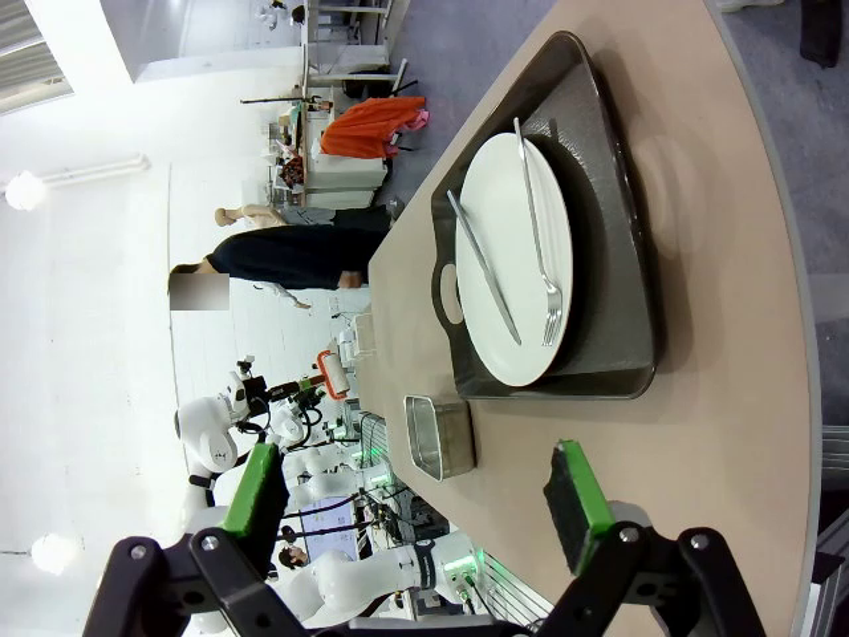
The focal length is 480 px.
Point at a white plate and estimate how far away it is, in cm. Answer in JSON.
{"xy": [494, 198], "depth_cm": 51.1}
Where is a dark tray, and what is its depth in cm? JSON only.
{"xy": [605, 358], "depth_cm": 37.5}
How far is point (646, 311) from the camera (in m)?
0.300
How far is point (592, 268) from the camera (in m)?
0.381
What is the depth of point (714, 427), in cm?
26.9
